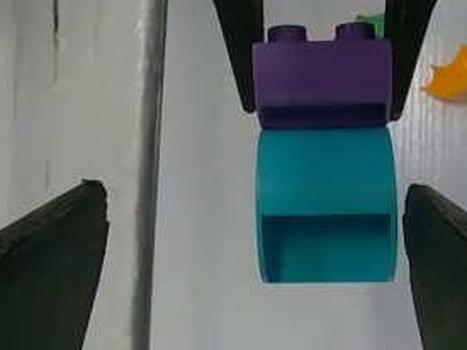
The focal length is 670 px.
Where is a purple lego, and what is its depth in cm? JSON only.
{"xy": [325, 84], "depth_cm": 15.3}
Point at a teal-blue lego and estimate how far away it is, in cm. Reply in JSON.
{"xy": [325, 182], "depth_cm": 14.9}
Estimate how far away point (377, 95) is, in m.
0.15
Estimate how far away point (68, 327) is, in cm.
12.3
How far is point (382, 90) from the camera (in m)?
0.15
